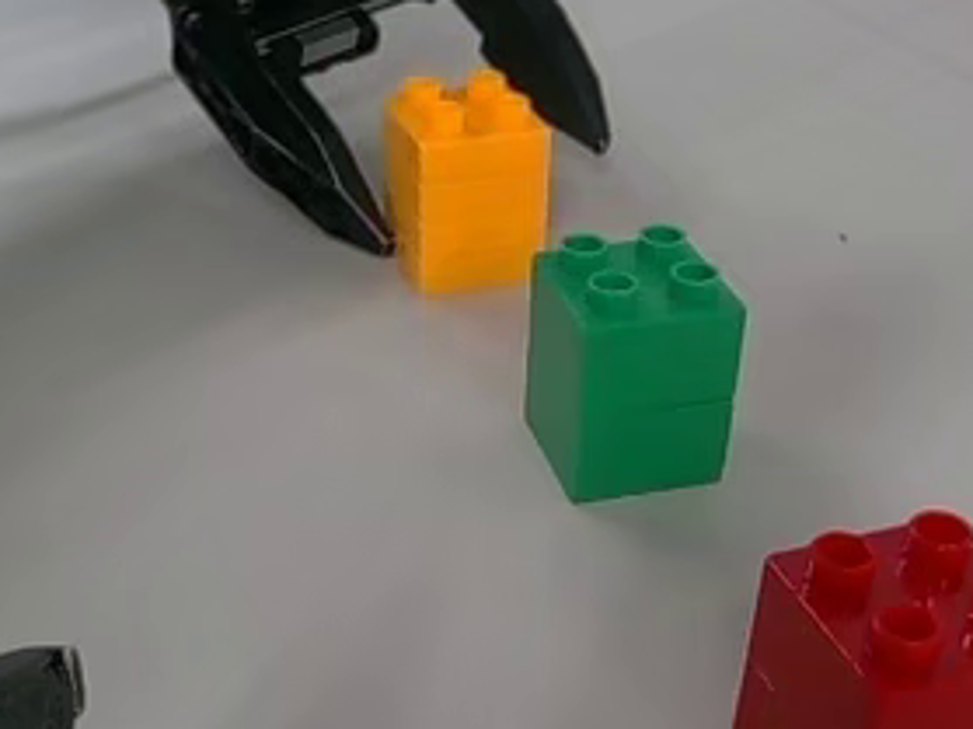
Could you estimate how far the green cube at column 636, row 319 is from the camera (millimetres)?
241 mm.
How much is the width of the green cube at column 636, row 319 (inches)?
1.6 in.
